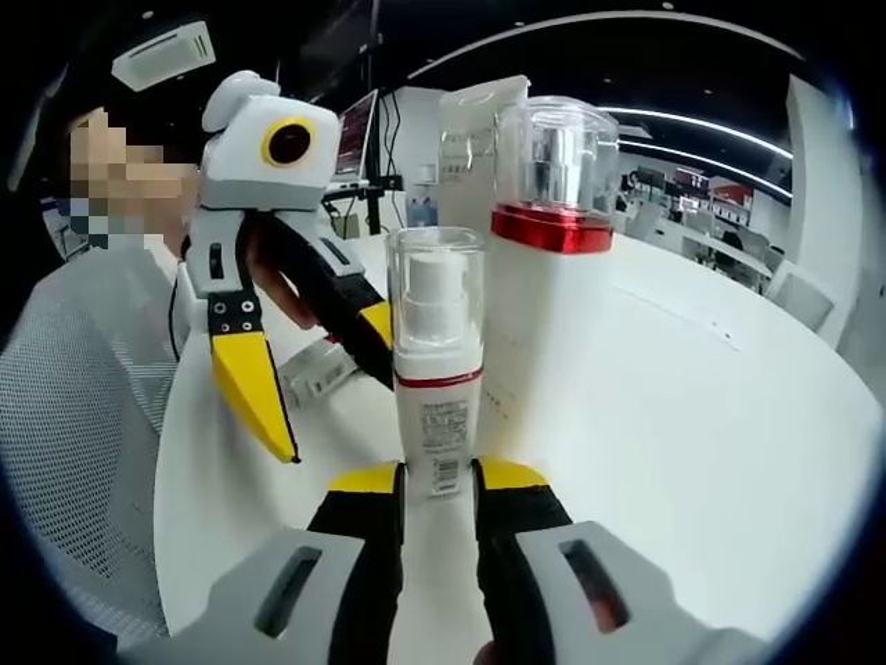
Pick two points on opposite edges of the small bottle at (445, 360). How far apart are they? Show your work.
Physical size ≈ 2.6 cm
Opposite edges: (394, 362), (481, 360)
Size in pixels = √((481 - 394)² + (362 - 360)²) = 87 px
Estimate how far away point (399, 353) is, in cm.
8.5
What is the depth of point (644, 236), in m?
1.501
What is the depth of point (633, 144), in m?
3.878
